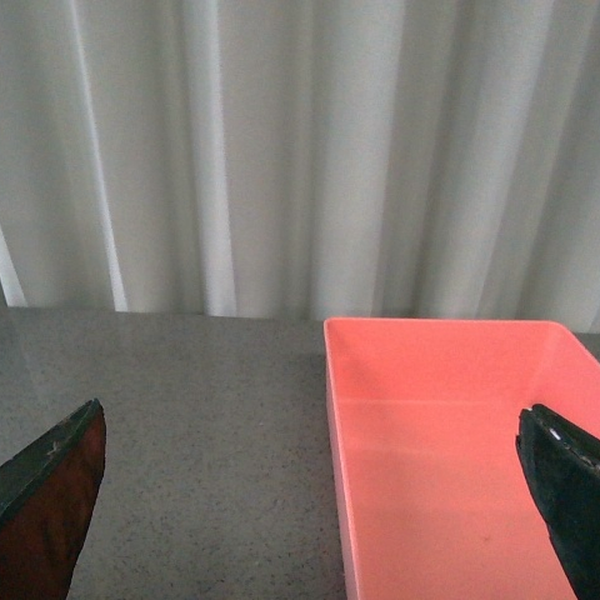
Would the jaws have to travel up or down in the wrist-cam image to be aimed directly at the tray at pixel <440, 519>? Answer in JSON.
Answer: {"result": "down"}
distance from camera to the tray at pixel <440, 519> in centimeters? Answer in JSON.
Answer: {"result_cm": 42.2}
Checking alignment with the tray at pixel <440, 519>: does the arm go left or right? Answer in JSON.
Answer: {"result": "right"}
